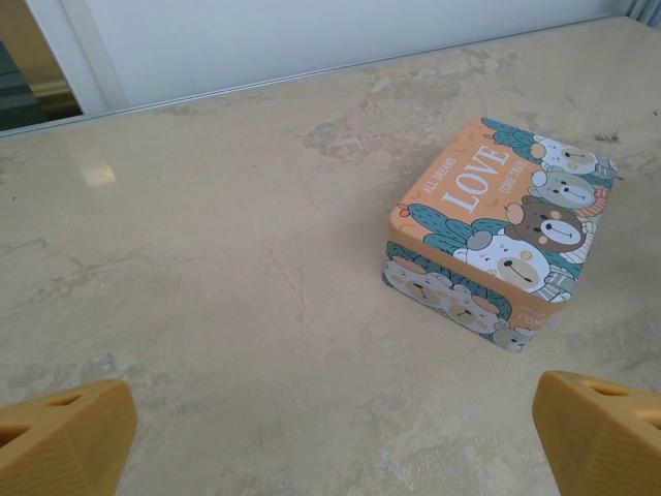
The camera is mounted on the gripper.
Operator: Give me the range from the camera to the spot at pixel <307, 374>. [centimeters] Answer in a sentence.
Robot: The distance from the camera to the spot at pixel <307, 374> is 29.3cm.
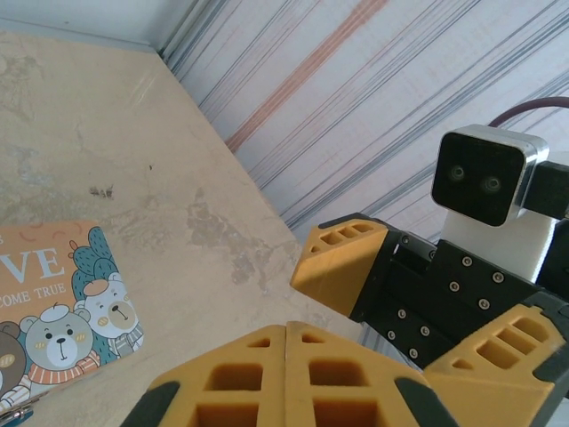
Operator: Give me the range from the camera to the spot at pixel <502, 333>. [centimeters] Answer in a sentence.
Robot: The distance from the camera to the spot at pixel <502, 333> is 12.6cm.
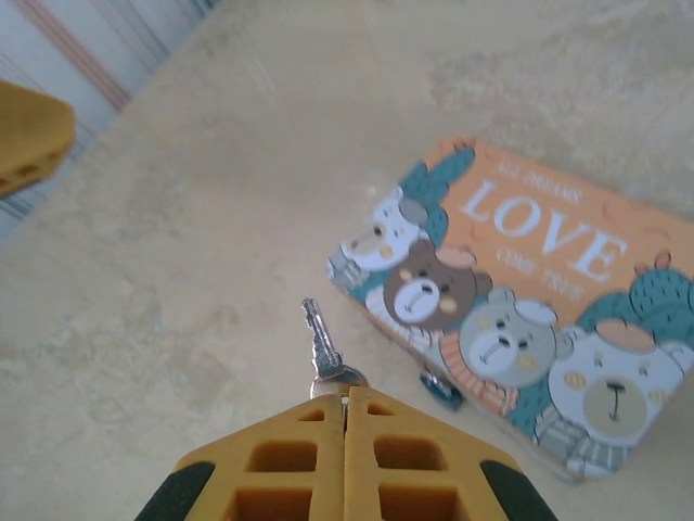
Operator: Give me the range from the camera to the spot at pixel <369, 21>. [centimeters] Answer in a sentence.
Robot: The distance from the camera to the spot at pixel <369, 21> is 52.0cm.
